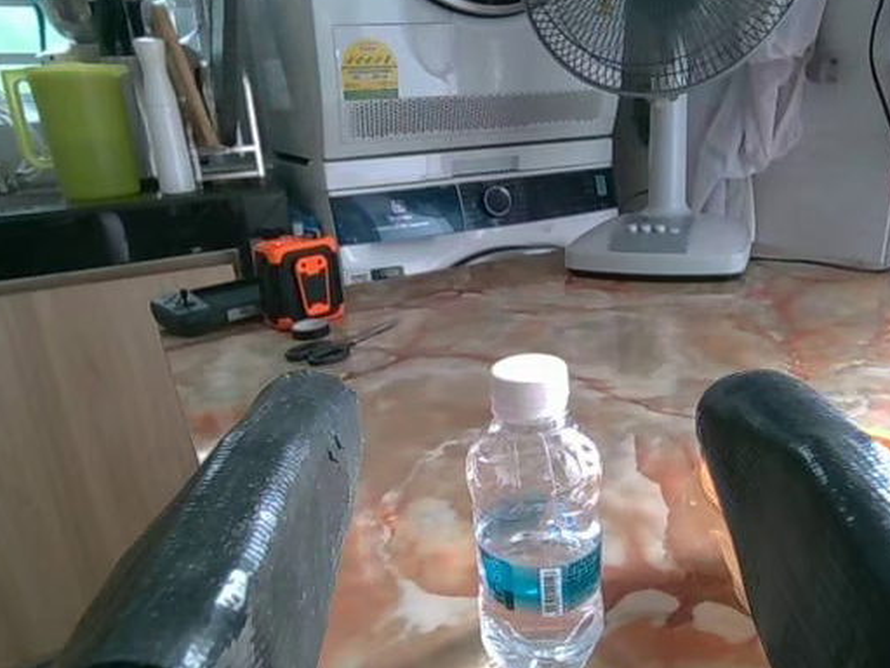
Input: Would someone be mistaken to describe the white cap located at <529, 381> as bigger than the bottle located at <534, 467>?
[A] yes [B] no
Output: A
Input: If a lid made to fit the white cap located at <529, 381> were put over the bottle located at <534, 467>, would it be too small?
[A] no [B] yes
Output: B
